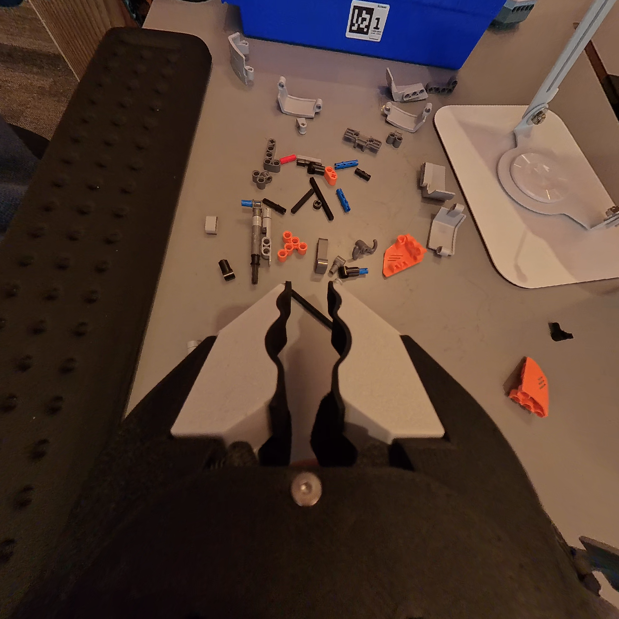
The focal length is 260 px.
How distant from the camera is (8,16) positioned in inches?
53.46

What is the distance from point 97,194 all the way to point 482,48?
494 mm

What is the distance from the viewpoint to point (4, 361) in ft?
0.487

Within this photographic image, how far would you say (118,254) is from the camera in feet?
0.583

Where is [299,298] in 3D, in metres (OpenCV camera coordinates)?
(-0.008, -0.008, 0.200)

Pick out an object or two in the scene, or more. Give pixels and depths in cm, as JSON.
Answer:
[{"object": "black studded mat", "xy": [84, 234], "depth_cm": 17.9}, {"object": "orange wedge", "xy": [404, 256], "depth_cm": 22.7}, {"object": "thin black rod", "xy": [311, 309], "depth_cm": 19.9}, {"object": "grey table", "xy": [451, 334], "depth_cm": 21.1}, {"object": "blue bin", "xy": [301, 20], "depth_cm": 28.1}]

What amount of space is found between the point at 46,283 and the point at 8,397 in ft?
0.226

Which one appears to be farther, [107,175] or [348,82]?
[348,82]

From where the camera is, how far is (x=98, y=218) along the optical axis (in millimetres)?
184

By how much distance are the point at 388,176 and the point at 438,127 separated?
0.095 metres

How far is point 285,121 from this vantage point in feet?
0.864

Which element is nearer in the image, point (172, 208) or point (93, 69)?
point (172, 208)

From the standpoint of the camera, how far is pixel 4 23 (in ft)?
4.392

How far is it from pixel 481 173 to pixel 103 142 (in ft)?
1.136

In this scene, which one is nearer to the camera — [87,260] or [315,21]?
[87,260]

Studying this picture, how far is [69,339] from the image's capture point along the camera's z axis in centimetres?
15.6

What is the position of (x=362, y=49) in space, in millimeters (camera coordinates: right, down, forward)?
(62, -306, 305)

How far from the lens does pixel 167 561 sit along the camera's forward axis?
41mm
